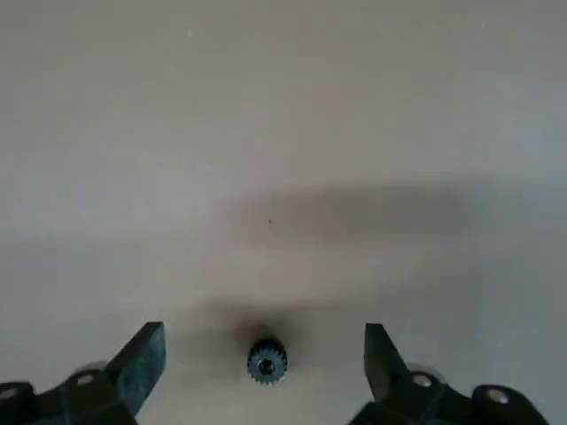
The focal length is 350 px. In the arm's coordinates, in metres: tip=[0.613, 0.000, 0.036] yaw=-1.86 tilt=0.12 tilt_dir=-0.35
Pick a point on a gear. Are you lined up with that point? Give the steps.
Gear: at (266, 361)
Where the gripper would land: (271, 306)
Error right in the image ≈ -0.003 m
Error up in the image ≈ -0.028 m
Image right, in the arm's axes = (cos(yaw), sin(yaw)) = (cos(-1.86), sin(-1.86)) = (-0.285, -0.958)
Image up, in the arm's axes = (-sin(yaw), cos(yaw)) = (0.958, -0.285)
Move = error right × image right + error up × image up = -0.003 × (-0.285, -0.958) + (-0.028) × (0.958, -0.285) = (-0.026, 0.011) m
Goal = tip + move = (0.613, 0.000) + (-0.026, 0.011) = (0.587, 0.011) m
Length of the move = √((-0.026)² + 0.011²) = 0.028 m
Lined up (within 0.02 m)? 0.028 ≥ 0.02, so no
